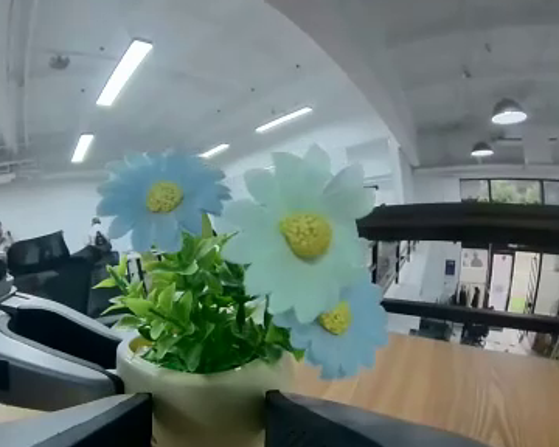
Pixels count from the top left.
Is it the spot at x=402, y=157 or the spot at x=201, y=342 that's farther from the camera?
the spot at x=402, y=157
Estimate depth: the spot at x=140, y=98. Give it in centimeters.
around 363 cm
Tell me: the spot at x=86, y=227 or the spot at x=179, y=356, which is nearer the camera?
the spot at x=179, y=356
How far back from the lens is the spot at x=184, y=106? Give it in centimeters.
around 437 cm
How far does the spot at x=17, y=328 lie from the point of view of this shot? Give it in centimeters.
around 9 cm
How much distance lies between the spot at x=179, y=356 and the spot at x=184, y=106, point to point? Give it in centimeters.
around 524 cm
